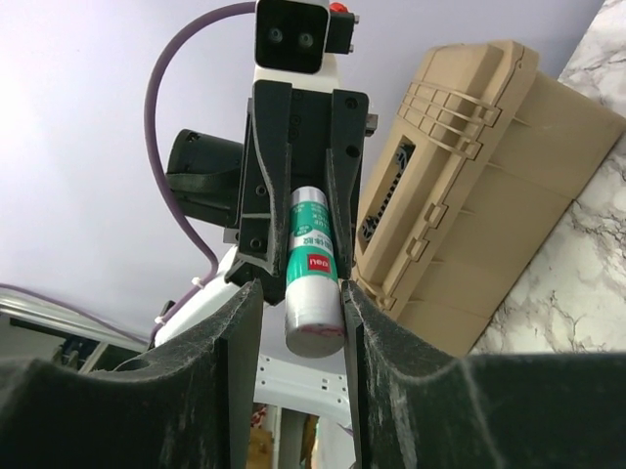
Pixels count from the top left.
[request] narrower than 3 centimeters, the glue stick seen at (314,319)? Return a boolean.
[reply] True
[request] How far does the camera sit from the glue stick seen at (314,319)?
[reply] 0.119 meters.
